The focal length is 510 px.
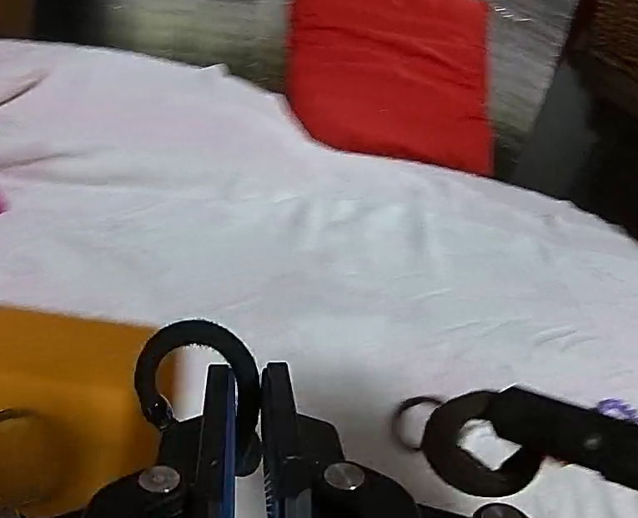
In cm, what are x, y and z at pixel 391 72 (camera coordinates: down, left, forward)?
(-32.1, -13.4, 84.8)

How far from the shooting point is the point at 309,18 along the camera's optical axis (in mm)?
857

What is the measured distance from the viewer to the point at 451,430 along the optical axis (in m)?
0.155

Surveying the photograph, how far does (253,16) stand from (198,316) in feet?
2.537

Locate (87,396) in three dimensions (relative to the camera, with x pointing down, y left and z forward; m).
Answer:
(0.082, 0.133, 0.270)

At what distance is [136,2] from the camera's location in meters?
0.884

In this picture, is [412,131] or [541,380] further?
[412,131]

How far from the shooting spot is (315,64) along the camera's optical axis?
83.1 cm

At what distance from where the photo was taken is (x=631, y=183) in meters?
1.109

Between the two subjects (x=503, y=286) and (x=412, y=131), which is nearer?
(x=503, y=286)

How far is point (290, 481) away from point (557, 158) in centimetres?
128.9

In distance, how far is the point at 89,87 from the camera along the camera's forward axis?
1.768ft

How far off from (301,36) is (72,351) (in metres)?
0.755

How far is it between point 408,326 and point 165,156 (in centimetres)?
32.2

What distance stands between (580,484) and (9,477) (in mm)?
368

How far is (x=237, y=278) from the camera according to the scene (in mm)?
415

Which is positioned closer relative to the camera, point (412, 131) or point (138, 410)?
point (138, 410)

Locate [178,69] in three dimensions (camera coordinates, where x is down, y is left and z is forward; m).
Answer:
(-0.255, 0.182, 0.634)

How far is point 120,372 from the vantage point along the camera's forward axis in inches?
10.52

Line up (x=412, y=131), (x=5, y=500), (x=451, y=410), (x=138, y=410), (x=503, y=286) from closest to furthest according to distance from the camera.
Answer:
(x=451, y=410) → (x=5, y=500) → (x=138, y=410) → (x=503, y=286) → (x=412, y=131)

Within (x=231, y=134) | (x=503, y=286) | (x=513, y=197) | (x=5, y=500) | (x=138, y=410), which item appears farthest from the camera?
(x=513, y=197)

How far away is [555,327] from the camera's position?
47.3 centimetres

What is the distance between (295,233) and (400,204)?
174 mm
